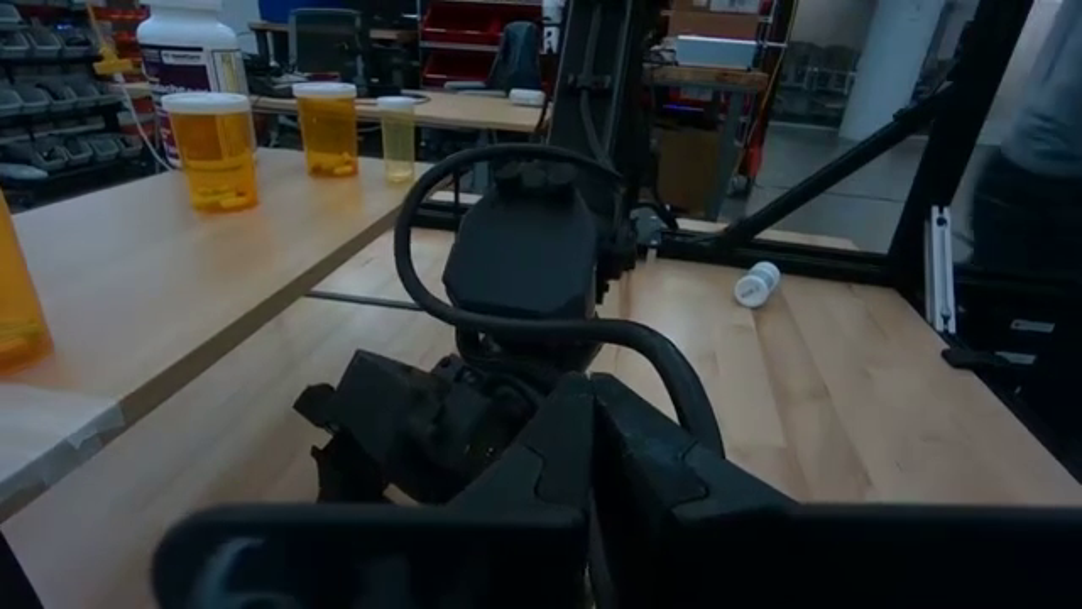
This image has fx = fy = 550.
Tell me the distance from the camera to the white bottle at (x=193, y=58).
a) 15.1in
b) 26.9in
a
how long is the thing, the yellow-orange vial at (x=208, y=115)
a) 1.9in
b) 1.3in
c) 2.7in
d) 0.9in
c
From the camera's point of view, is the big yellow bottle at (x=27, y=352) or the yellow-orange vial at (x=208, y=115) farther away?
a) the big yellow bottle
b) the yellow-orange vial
b
